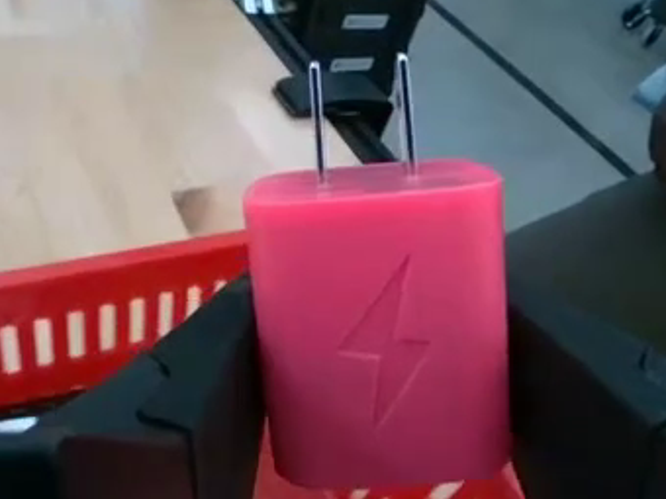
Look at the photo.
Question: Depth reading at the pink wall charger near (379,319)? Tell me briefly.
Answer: About 86 millimeters from the camera.

